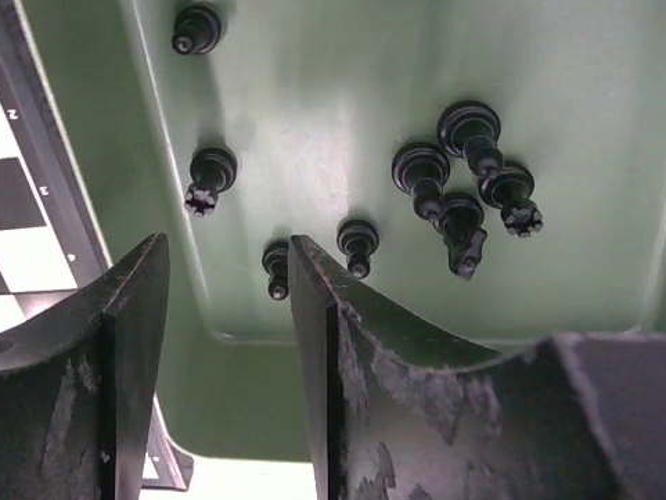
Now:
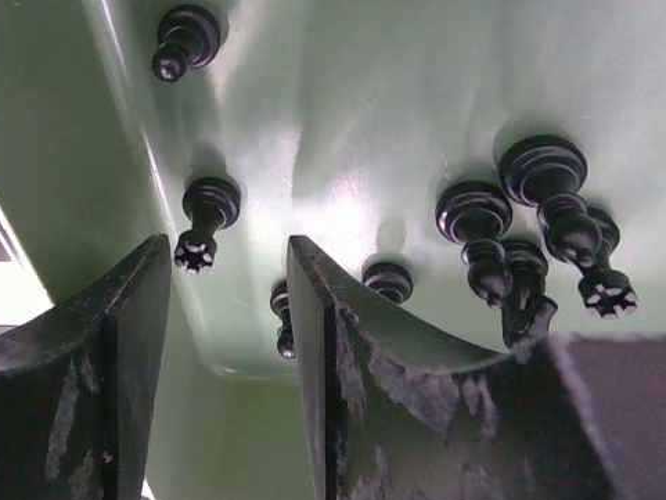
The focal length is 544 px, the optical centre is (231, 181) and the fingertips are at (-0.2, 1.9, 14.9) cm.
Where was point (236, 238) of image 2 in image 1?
[233, 203]
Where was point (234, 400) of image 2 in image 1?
[231, 365]
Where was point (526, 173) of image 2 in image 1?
[455, 127]
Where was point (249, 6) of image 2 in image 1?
[243, 8]
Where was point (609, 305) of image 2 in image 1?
[524, 226]
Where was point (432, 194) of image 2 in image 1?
[388, 155]
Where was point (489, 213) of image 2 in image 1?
[431, 163]
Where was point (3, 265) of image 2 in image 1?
[38, 230]
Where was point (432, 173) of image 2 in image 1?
[386, 138]
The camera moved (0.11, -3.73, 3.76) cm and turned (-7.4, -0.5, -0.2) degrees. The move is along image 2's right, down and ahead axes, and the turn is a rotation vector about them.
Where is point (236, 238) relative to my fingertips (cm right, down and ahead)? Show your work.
Match in image 1: (233, 203)
Lens distortion: small
Without the rotation = (233, 203) rotated by (7.4, 0.5, 0.2) degrees = (238, 133)
Disparity in y = 133 - 238 = -105 px
Pixels from centre = 133 - 181 = -48 px
Depth = (focal length * move down - pixels from centre * move ahead) / disparity = (544 * (-3.73) - (-48) * 3.76) / (-105) = (-2029.12 - (-180.48)) / (-105) = -1848.64 / (-105) = 17.6 cm
Right of the camera = (x - centre x) * depth / focal length = (236 - 231) * 17.6 / 544 = 0.2 cm
Down from the camera = (y - centre y) * depth / focal length = (238 - 181) * 17.6 / 544 = 1.8 cm
From the fingertips = (right, down, depth) - fingertips = (0.2, 1.8, 17.6) - (-0.2, 1.9, 14.9) = (0.4, -0.1, 2.7) cm
Between the fingers? no
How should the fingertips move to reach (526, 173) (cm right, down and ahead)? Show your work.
Match in image 1: (455, 127)
Lens distortion: small
Without the rotation = (455, 127) rotated by (7.4, 0.5, 0.2) degrees = (466, 55)
Disparity in y = 55 - 173 = -118 px
Pixels from centre = 55 - 181 = -126 px
Depth = (focal length * move down - pixels from centre * move ahead) / disparity = (544 * (-3.73) - (-126) * 3.76) / (-118) = (-2029.12 - (-473.76)) / (-118) = -1555.36 / (-118) = 13.2 cm
Right of the camera = (x - centre x) * depth / focal length = (526 - 231) * 13.2 / 544 = 7.2 cm
Down from the camera = (y - centre y) * depth / focal length = (173 - 181) * 13.2 / 544 = -0.2 cm
From the fingertips = (right, down, depth) - fingertips = (7.2, -0.2, 13.2) - (-0.2, 1.9, 14.9) = (7.4, -2.1, -1.7) cm
Between the fingers? no
